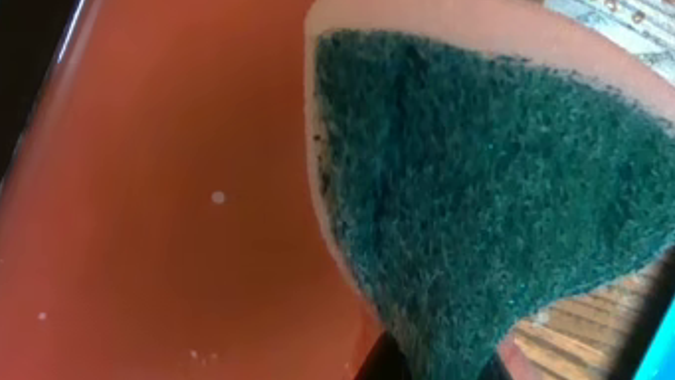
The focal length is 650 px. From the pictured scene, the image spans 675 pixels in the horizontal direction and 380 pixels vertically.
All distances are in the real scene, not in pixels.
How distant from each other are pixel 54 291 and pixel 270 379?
0.286ft

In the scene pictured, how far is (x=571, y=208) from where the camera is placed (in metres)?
0.07

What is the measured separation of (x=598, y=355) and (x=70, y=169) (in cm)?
21.6

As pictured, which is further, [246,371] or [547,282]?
[246,371]

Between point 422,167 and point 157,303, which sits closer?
point 422,167

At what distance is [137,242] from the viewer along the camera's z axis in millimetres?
256

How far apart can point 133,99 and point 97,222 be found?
0.05 metres

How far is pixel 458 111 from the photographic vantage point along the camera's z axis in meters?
0.07

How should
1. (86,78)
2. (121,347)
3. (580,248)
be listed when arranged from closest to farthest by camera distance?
(580,248), (86,78), (121,347)

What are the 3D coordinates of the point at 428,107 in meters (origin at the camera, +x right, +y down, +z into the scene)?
(0.010, -0.009, 0.072)

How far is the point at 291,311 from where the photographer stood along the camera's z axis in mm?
257

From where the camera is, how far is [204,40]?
0.781 feet

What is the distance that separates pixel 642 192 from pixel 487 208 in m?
0.02

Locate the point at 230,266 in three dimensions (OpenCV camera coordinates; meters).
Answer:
(-0.039, 0.028, 0.255)

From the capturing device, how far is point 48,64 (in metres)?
0.24

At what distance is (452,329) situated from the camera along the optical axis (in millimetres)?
74

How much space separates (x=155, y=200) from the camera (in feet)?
0.83

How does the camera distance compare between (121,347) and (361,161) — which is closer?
(361,161)

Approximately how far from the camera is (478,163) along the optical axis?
71 millimetres

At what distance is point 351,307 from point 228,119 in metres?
0.09

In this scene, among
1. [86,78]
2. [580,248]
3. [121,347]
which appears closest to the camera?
[580,248]

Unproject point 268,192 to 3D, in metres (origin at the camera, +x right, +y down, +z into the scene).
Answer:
(-0.025, 0.001, 0.248)

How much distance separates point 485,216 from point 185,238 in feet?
0.65
